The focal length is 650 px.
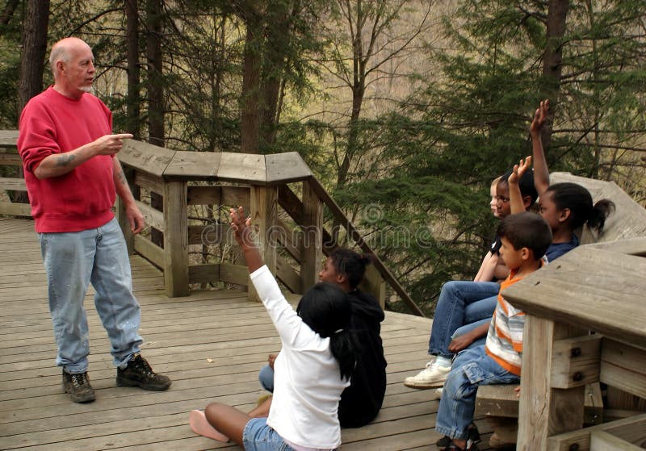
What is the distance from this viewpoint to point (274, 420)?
8.56 feet

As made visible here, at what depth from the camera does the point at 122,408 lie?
3.33 meters

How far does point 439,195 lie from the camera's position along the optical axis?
798cm

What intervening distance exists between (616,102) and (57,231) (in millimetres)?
6020

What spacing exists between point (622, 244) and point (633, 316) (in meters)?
0.71

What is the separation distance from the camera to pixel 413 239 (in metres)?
8.06

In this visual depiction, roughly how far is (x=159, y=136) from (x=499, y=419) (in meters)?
8.67

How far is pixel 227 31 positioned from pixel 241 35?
1252 millimetres

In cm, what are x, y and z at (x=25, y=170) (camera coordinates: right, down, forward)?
(-146, -27, 321)

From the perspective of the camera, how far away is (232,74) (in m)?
10.4

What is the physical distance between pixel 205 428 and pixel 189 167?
92.9 inches

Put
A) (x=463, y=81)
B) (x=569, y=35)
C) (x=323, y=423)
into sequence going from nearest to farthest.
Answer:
(x=323, y=423) < (x=569, y=35) < (x=463, y=81)

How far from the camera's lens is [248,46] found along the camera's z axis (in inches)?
350

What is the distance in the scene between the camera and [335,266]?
10.0ft

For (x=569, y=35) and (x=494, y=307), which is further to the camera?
(x=569, y=35)

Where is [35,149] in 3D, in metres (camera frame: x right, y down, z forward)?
(-1.34, -0.35, 3.04)

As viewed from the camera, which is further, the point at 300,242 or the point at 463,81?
the point at 463,81

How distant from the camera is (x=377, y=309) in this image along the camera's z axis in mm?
3102

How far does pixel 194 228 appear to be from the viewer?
5.19 metres

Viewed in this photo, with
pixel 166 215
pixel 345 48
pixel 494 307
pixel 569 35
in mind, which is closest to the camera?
pixel 494 307

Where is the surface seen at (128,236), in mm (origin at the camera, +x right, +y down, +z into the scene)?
(-1861, 108, 6250)

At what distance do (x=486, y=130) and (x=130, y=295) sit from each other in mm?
7009

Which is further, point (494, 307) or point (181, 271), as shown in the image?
point (181, 271)
